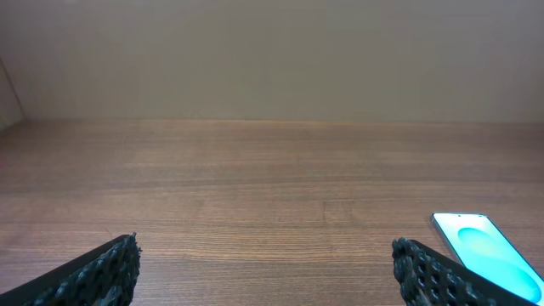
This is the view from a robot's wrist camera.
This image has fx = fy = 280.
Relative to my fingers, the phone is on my right.
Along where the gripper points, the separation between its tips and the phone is 6 in.
